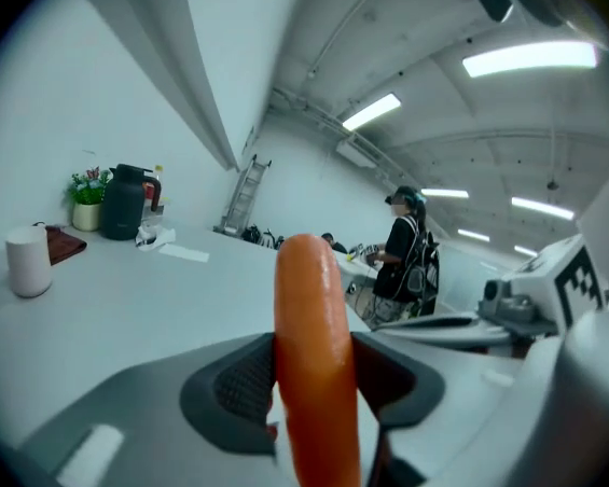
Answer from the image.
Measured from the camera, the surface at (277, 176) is 143.8 inches away.
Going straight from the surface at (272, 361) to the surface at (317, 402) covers 1.3 inches.
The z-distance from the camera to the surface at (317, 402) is 2.3 inches.
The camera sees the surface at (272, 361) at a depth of 3.0 inches.
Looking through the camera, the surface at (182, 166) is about 40.2 inches away.
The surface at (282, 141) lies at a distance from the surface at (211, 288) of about 159.2 inches.
